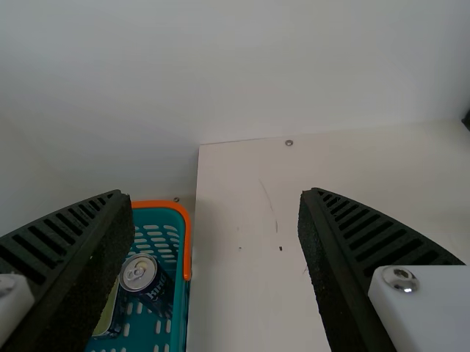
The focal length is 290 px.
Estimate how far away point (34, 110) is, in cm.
48.3
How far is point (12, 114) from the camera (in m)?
0.486
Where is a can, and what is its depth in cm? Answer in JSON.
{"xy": [147, 282], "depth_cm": 38.6}
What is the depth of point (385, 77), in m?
0.450
